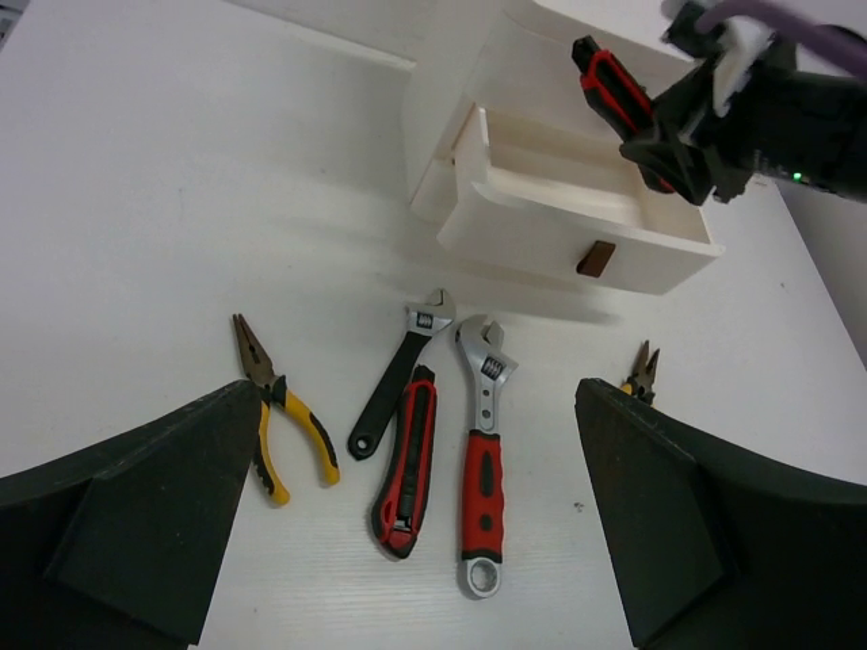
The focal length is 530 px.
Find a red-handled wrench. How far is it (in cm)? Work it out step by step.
Pixel: (480, 341)
Edge pixels: (485, 316), (493, 593)
Apparent size = √((493 - 485)² + (593 - 316)²) = 277 px
Real size ≈ 25.2 cm
Distance from the camera = focal length · real size / apparent size = 530 · 25.2 / 277 = 48.2 cm
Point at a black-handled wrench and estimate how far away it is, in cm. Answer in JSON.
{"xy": [428, 317], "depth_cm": 50.5}
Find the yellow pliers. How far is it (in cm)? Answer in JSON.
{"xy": [258, 366], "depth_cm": 42.2}
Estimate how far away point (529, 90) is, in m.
0.450
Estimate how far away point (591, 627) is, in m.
0.425
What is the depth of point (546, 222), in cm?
43.2
